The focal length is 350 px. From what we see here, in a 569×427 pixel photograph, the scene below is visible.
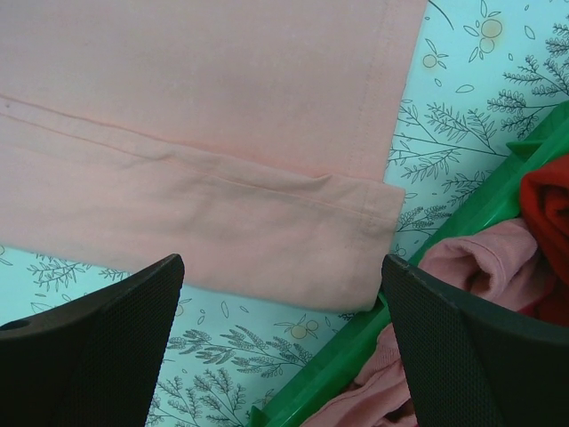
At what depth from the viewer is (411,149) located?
0.23 meters

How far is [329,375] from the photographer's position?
189 mm

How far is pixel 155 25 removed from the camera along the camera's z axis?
21.8 centimetres

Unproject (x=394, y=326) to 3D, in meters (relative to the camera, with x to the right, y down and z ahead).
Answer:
(0.042, 0.042, 0.133)

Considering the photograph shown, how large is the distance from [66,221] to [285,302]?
16.2 cm

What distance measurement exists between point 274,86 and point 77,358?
0.19 m

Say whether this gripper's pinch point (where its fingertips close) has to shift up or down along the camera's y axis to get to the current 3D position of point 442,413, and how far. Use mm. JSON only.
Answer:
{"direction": "down", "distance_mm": 33}

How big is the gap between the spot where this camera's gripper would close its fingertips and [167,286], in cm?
4.7

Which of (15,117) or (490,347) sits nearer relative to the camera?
(490,347)

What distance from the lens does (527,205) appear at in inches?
6.40

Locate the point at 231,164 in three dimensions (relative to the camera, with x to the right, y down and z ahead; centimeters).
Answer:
(-3.5, -3.5, 23.2)

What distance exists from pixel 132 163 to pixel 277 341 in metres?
0.16

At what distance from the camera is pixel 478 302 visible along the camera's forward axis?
0.09m

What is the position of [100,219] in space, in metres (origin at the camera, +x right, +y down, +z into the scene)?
(-0.126, 0.001, 0.238)

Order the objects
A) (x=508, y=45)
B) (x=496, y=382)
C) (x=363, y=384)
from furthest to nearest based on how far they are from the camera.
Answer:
(x=508, y=45) > (x=363, y=384) > (x=496, y=382)

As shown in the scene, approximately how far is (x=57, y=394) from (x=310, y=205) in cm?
18.3

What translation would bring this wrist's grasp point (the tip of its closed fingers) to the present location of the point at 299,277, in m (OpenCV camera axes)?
(0.011, 0.022, 0.094)

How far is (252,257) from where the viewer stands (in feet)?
0.79

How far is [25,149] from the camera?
0.757 ft

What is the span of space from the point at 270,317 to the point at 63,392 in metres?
0.19

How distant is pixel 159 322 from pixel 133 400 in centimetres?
2.6

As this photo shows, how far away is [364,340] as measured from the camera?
0.18 metres

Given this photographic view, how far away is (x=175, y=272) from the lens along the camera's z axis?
0.14 m

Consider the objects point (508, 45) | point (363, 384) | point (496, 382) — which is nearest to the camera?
point (496, 382)

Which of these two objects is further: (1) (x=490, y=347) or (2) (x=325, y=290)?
(2) (x=325, y=290)

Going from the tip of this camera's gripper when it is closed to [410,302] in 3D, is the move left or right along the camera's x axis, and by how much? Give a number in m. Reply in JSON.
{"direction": "right", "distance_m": 0.043}

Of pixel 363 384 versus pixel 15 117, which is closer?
pixel 363 384
